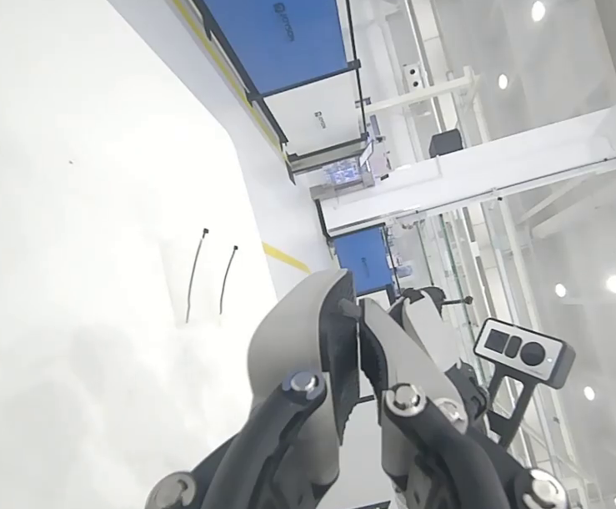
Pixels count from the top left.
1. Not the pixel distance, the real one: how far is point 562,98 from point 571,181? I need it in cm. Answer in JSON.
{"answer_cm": 73}
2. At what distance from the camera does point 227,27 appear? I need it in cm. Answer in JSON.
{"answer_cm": 243}
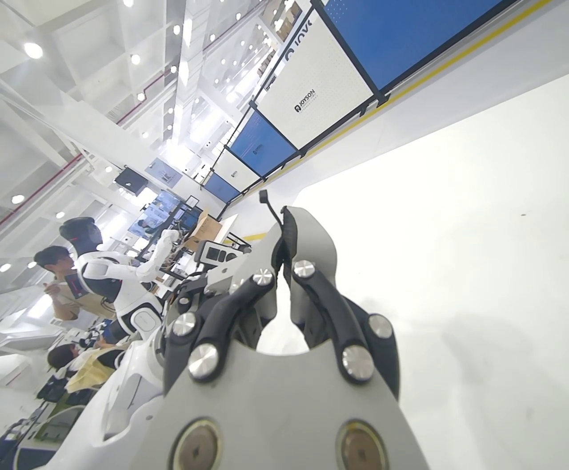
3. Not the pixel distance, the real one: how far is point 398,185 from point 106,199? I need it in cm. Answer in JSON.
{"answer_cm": 620}
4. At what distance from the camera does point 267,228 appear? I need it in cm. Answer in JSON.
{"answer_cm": 252}
